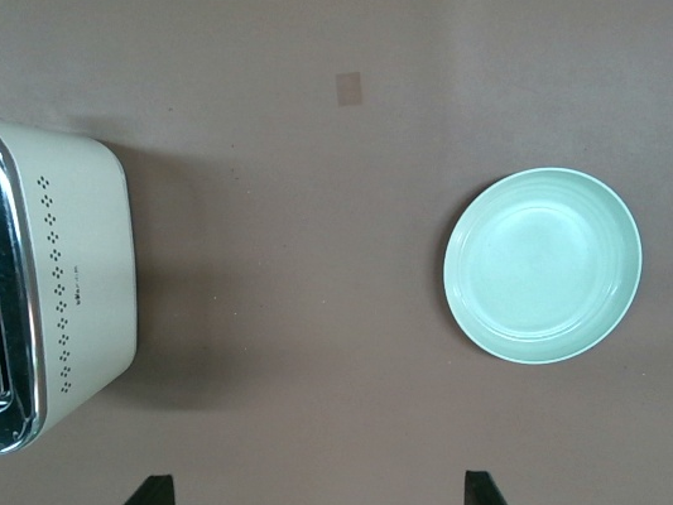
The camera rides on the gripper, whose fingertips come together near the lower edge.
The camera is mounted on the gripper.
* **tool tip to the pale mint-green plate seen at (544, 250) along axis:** 0.346 m.
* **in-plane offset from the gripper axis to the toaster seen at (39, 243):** Left by 0.213 m, up by 0.086 m.
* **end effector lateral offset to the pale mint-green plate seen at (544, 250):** Right by 0.206 m.
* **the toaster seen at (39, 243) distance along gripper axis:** 0.188 m.
